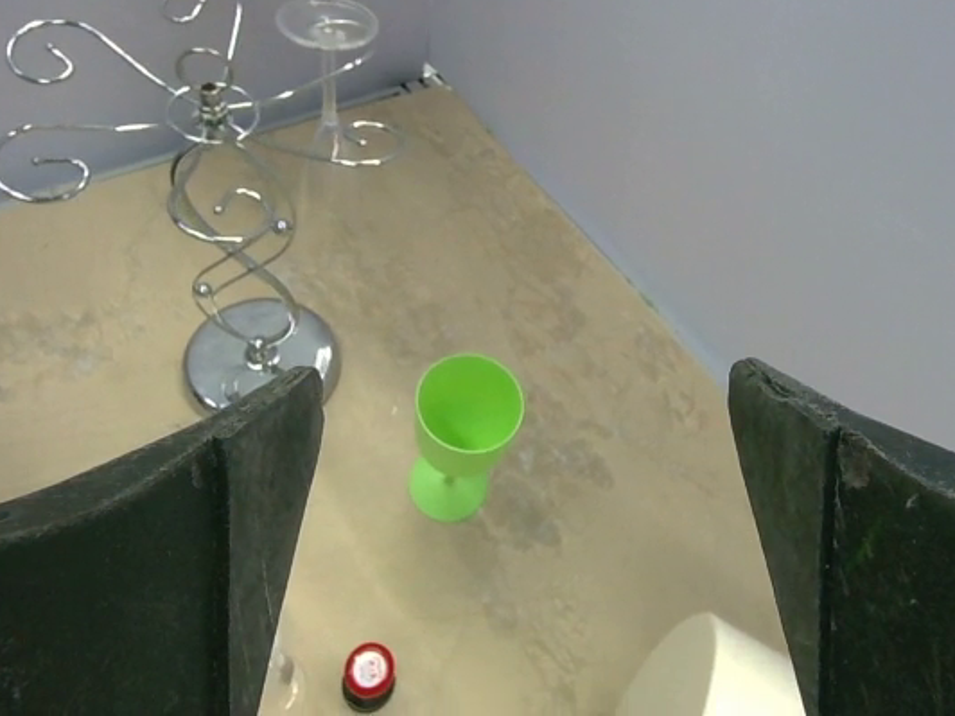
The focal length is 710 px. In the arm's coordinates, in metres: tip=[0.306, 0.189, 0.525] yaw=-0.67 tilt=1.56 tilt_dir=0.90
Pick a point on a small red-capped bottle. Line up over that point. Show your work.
Small red-capped bottle: at (368, 670)
Spot straight below the gripper: (403, 714)
Offset right in the picture ≈ -0.030 m
Offset up in the picture ≈ 0.017 m
Picture right, in the arm's axes = (cos(yaw), sin(yaw)) = (cos(-0.67), sin(-0.67)) = (0.784, -0.621)
Picture up, in the arm's axes = (-sin(yaw), cos(yaw)) = (0.621, 0.784)
Move = offset right × picture right + offset up × picture up = -0.030 × (0.784, -0.621) + 0.017 × (0.621, 0.784) = (-0.013, 0.032) m
New position = tip + move = (0.306, 0.189) + (-0.013, 0.032) = (0.293, 0.221) m
Length of the move = √((-0.013)² + 0.032²) = 0.035 m
Lined up before moving (within 0.02 m)? 0.035 ≥ 0.02, so no
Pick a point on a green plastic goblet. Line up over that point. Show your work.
Green plastic goblet: at (469, 401)
Spot straight below the gripper: (403, 714)
Offset right in the picture ≈ 0.027 m
Offset up in the picture ≈ 0.214 m
Picture right, in the arm's axes = (cos(yaw), sin(yaw)) = (cos(-0.67), sin(-0.67)) = (0.784, -0.621)
Picture up, in the arm's axes = (-sin(yaw), cos(yaw)) = (0.621, 0.784)
Move = offset right × picture right + offset up × picture up = 0.027 × (0.784, -0.621) + 0.214 × (0.621, 0.784) = (0.154, 0.151) m
New position = tip + move = (0.306, 0.189) + (0.154, 0.151) = (0.460, 0.340) m
Length of the move = √(0.154² + 0.151²) = 0.216 m
Lined up before moving (within 0.02 m)? 0.216 ≥ 0.02, so no
